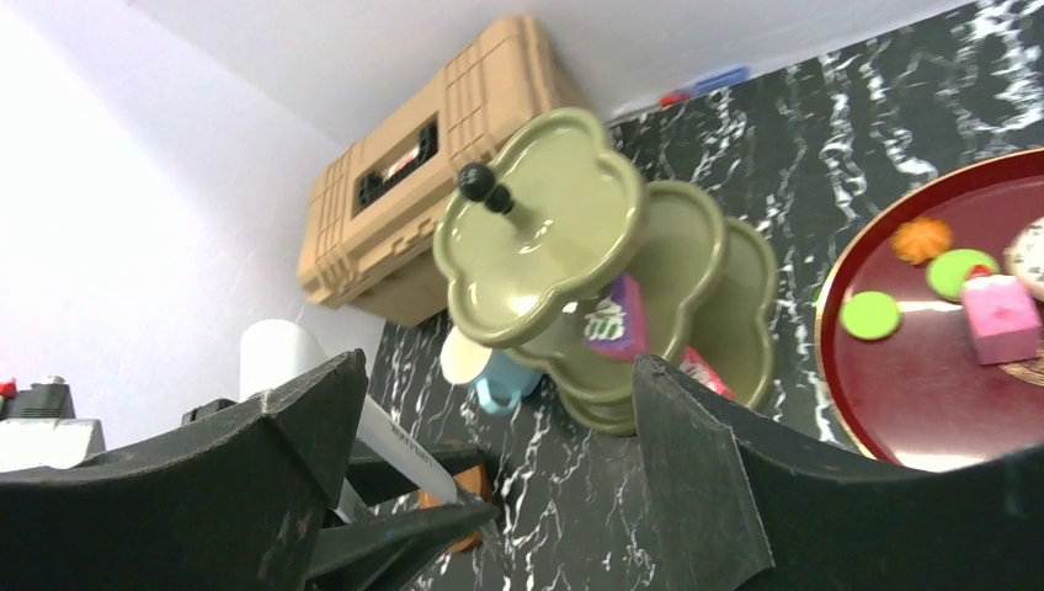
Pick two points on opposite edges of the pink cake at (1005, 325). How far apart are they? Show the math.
Real size ≈ 6.5 cm
Endpoints: (991, 276), (1015, 360)
Size in pixels = √((1015 - 991)² + (360 - 276)²) = 87 px
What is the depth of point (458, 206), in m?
0.487
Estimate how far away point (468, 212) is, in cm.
48.3
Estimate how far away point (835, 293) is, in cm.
47.9
